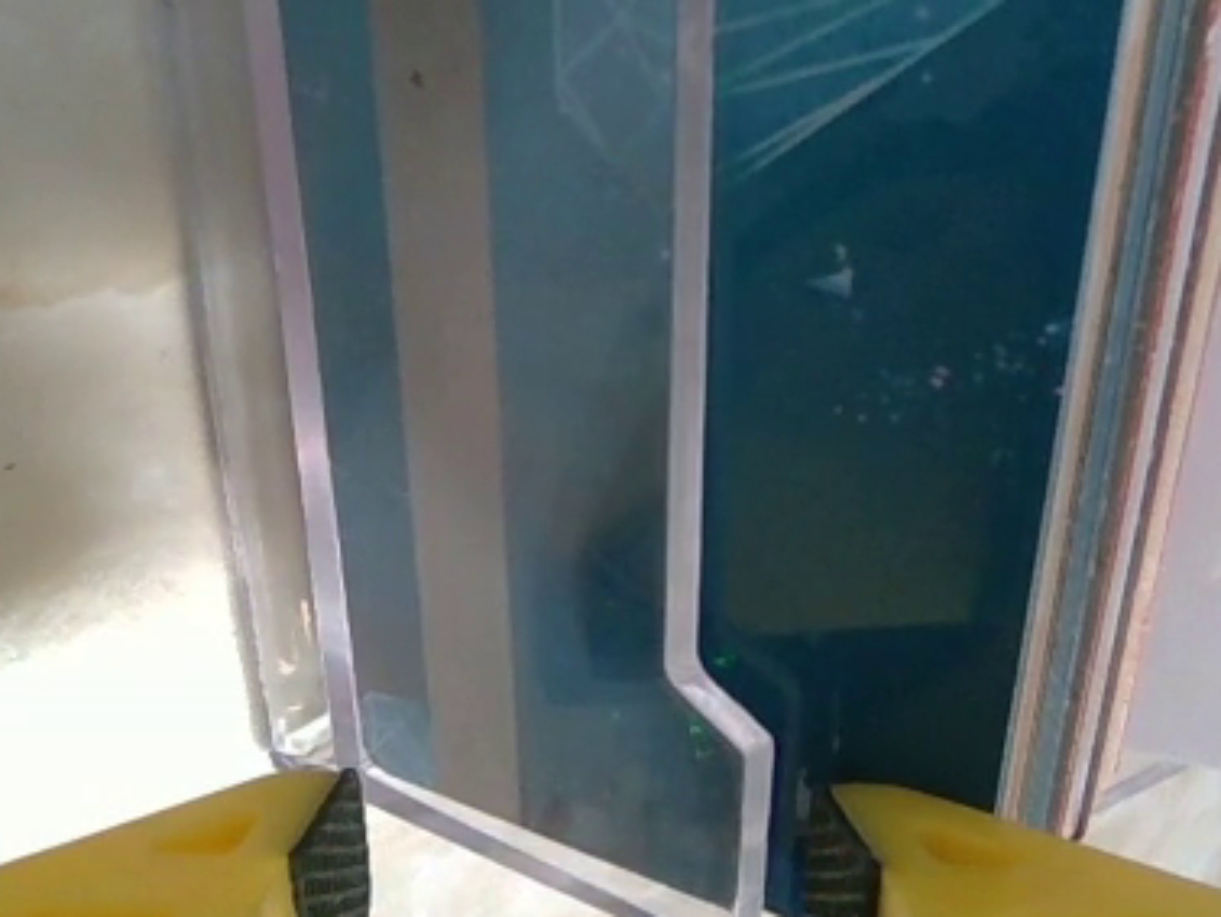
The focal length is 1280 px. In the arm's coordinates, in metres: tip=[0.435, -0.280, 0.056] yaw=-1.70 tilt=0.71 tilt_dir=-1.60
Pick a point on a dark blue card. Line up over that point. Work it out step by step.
Dark blue card: pixel (924, 72)
Where the gripper would land: (586, 836)
Offset right in the image ≈ 0.007 m
Offset up in the image ≈ 0.056 m
Image right, in the arm's axes = (cos(yaw), sin(yaw)) = (cos(-1.70), sin(-1.70)) = (-0.129, -0.992)
Image up, in the arm's axes = (-sin(yaw), cos(yaw)) = (0.992, -0.129)
Move = offset right · image right + offset up · image up = 0.007 · (-0.129, -0.992) + 0.056 · (0.992, -0.129) = (0.055, -0.014) m
Target = tip + move = (0.435, -0.280) + (0.055, -0.014) = (0.490, -0.294) m
Distance to move = √(0.055² + (-0.014)²) = 0.057 m
Lined up before the move (within 0.02 m)? 0.057 ≥ 0.02, so no
